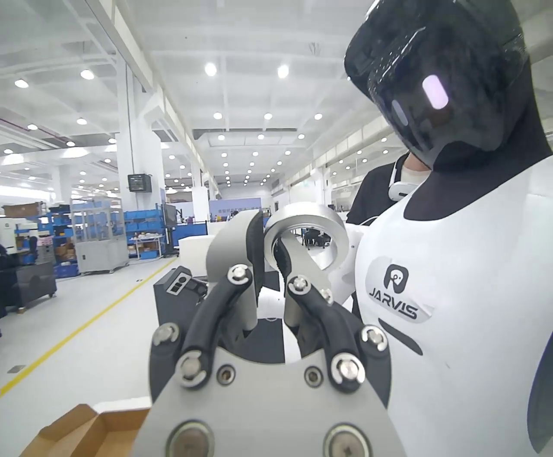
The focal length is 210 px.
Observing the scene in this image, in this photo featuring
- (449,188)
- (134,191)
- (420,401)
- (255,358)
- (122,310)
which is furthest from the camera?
(134,191)

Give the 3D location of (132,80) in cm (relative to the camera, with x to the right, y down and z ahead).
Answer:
(-312.1, -342.6, 444.3)

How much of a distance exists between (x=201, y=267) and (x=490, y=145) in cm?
130.5

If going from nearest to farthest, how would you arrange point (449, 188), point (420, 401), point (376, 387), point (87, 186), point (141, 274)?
1. point (376, 387)
2. point (420, 401)
3. point (449, 188)
4. point (141, 274)
5. point (87, 186)

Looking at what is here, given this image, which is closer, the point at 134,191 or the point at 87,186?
the point at 134,191

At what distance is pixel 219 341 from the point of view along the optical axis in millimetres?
73

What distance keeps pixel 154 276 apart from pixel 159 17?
5026mm

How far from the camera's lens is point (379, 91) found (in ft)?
0.860

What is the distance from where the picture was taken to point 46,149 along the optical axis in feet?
18.438

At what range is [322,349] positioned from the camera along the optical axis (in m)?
0.070

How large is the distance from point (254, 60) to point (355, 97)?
10.734 ft

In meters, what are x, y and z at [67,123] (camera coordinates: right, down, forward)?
(-5.533, -2.933, 5.211)

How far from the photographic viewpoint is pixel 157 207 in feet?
19.588

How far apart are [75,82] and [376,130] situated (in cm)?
835.1

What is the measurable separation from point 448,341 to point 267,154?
8.697m

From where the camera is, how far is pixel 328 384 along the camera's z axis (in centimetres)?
5.8

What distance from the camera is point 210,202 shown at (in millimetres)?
7617

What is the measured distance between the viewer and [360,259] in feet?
1.100

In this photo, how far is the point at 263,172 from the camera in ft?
27.539

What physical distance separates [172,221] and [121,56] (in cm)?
425.7

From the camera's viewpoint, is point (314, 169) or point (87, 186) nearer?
point (87, 186)

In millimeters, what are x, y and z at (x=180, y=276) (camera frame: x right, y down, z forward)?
(-214, 108, 493)

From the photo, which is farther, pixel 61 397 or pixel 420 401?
pixel 61 397
